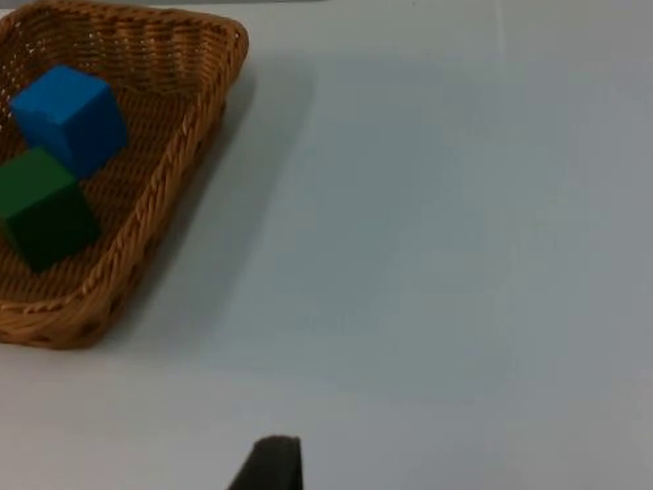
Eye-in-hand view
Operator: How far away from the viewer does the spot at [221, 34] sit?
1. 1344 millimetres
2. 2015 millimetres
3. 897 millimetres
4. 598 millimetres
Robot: 4.
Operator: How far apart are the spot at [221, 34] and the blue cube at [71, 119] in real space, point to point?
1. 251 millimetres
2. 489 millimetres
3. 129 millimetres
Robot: 3.
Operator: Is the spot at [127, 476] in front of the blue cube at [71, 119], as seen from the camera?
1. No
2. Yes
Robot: 2.
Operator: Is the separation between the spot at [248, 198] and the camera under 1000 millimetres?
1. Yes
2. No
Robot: 1.
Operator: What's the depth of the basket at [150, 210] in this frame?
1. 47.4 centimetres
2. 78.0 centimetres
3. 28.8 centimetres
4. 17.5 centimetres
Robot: 1.
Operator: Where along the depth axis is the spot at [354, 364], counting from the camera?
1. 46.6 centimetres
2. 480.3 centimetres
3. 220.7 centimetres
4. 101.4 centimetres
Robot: 1.
